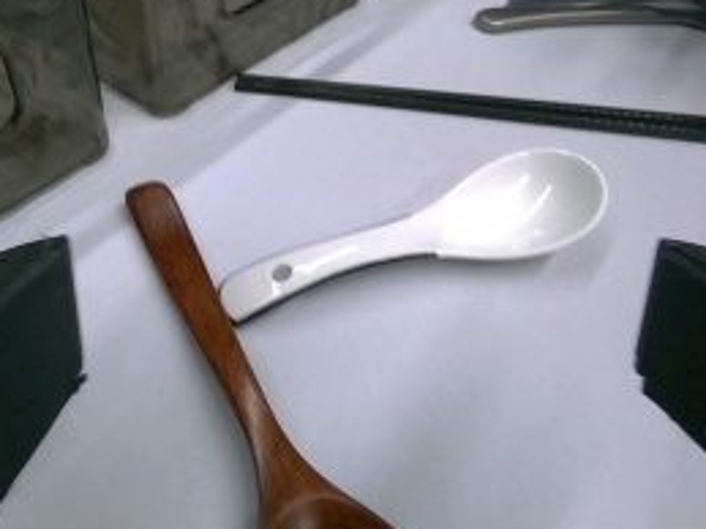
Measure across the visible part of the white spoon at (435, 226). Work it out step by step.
Physical span ≈ 12.9 cm
Opposite edges: (227, 279), (603, 185)
Span in pixels = √((603 - 227)² + (279 - 185)²) = 388 px
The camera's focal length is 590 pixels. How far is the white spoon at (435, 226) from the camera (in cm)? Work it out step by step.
Distance = focal length · physical span / span in pixels = 590 · 12.9 / 388 = 19.6 cm
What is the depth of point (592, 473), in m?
0.15
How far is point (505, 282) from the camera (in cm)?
19.7
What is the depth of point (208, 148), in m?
0.23
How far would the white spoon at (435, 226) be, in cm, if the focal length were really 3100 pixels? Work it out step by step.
Distance = focal length · physical span / span in pixels = 3100 · 12.9 / 388 = 103.1 cm
